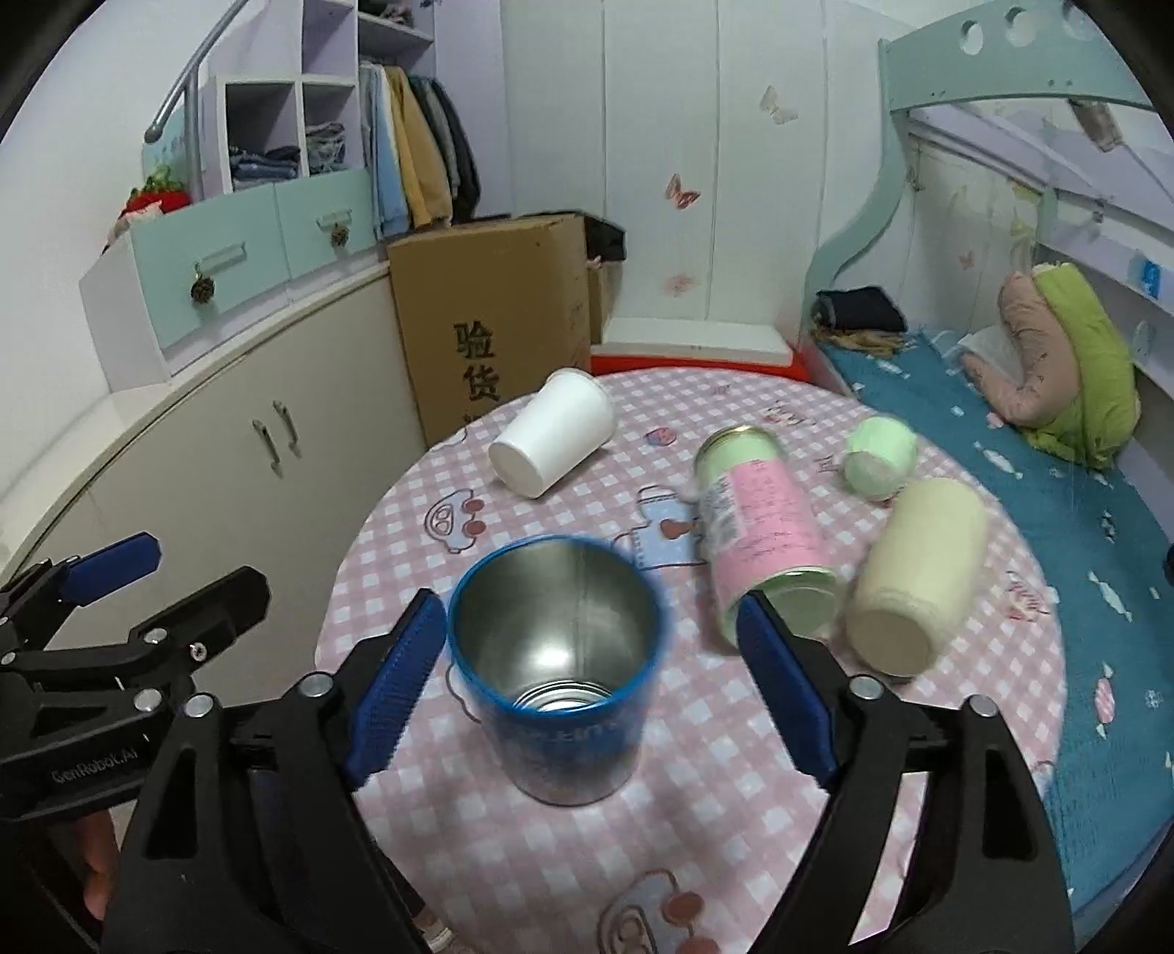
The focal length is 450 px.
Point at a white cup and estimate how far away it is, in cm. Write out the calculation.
Pixel: (555, 441)
Opposite edges: (507, 486), (601, 384)
Apparent span = √((601 - 507)² + (486 - 384)²) = 139 px
True span ≈ 10.7 cm
Depth = focal length × true span / apparent span = 450 × 10.7 / 139 = 34.6 cm
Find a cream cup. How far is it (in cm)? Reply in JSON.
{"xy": [921, 573], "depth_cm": 17.6}
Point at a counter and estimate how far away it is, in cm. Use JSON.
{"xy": [734, 808], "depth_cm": 15.8}
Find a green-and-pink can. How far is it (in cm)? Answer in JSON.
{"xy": [764, 529], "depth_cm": 21.5}
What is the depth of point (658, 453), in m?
0.387
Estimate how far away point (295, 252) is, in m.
0.771
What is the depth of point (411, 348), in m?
1.107
